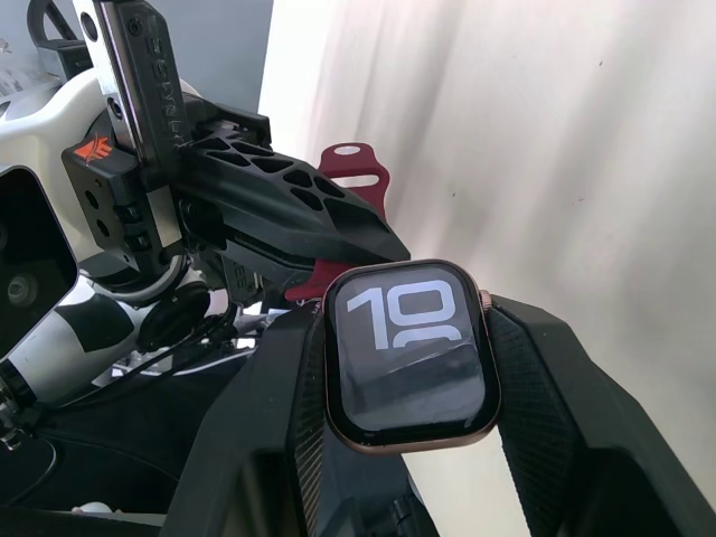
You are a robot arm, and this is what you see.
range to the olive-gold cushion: no olive-gold cushion in this image
the spot at (680, 182) z-depth: 4.3 inches
the watch range from camera: 3.5 inches
